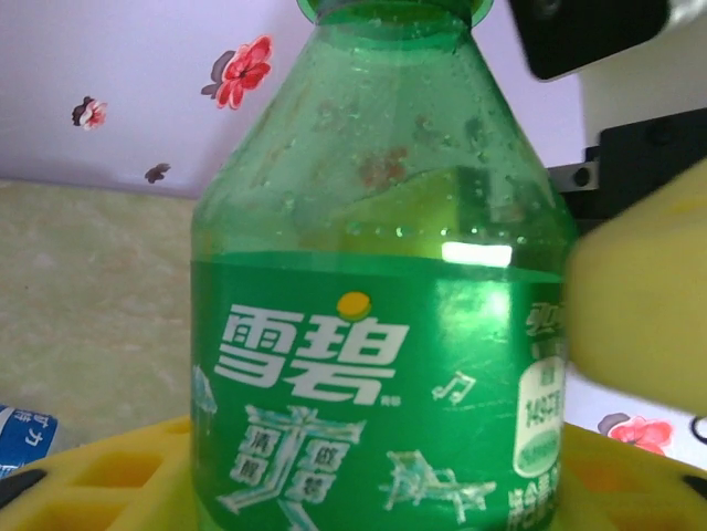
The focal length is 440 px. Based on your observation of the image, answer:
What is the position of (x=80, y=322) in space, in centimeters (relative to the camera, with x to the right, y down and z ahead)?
(-27.9, 5.8, 43.9)

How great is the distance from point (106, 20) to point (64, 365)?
34.8 centimetres

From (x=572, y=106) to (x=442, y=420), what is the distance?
0.740 m

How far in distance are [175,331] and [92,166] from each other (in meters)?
0.257

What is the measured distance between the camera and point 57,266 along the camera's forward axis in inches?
18.22

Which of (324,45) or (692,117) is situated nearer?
(324,45)

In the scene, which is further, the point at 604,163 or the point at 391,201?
the point at 604,163

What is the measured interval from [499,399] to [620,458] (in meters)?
0.032

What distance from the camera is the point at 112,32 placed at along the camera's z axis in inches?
17.90

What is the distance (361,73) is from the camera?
0.058m

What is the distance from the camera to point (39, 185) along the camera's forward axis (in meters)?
0.515

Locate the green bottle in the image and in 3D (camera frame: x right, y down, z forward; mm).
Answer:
(376, 332), at (3, 7, 48)

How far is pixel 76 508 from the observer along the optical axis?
2.17 inches

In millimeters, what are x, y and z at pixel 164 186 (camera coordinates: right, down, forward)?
(-299, -124, 682)

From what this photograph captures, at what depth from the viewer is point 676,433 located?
0.617m

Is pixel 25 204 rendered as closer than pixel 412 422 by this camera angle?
No

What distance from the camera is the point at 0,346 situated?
14.77 inches

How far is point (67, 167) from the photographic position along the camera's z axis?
549 mm
